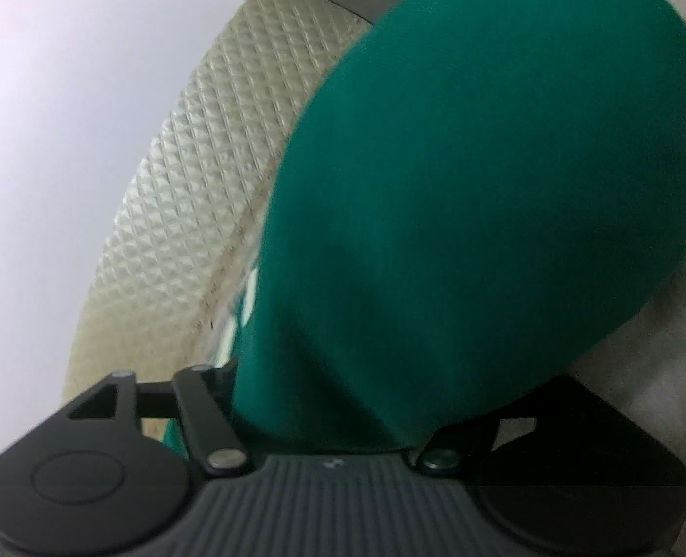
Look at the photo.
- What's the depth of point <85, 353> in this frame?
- Roughly 955 millimetres.
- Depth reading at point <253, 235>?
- Roughly 964 millimetres.
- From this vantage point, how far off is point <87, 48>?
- Roughly 878 millimetres.
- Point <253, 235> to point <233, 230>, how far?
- Roughly 55 millimetres.
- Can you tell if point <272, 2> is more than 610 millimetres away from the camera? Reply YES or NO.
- YES.
